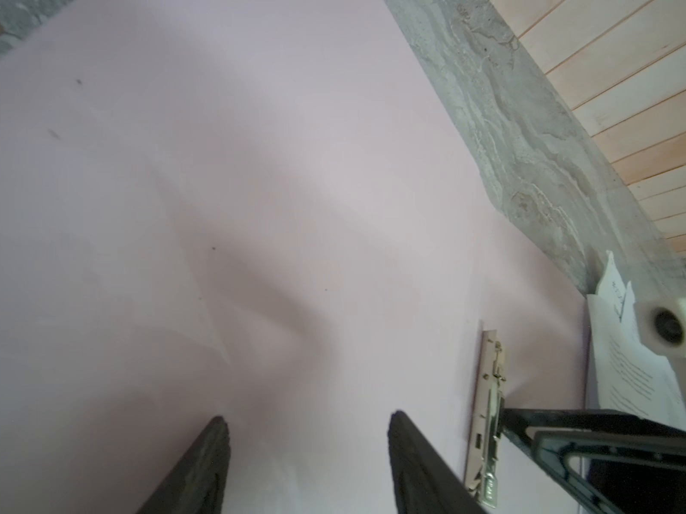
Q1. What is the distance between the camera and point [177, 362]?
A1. Around 4.1 inches

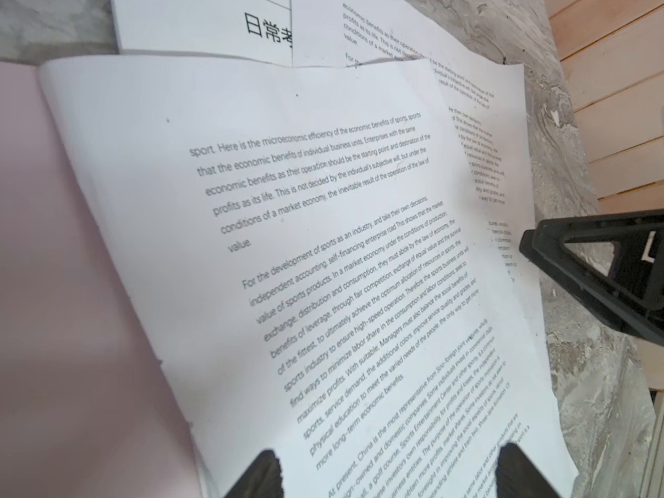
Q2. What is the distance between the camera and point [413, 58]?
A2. Around 9.1 inches

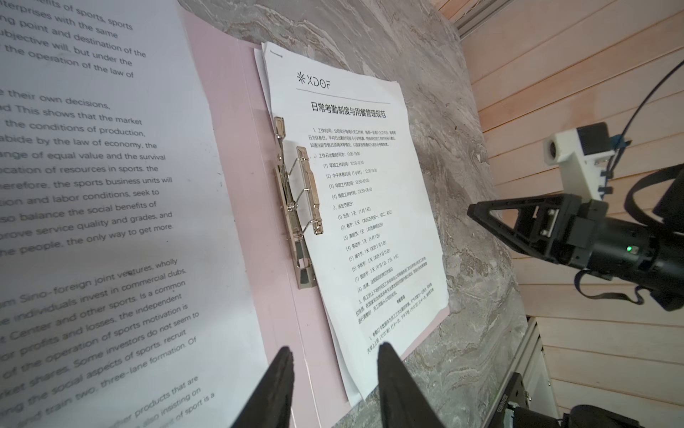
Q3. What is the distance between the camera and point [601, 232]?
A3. Around 9.4 inches

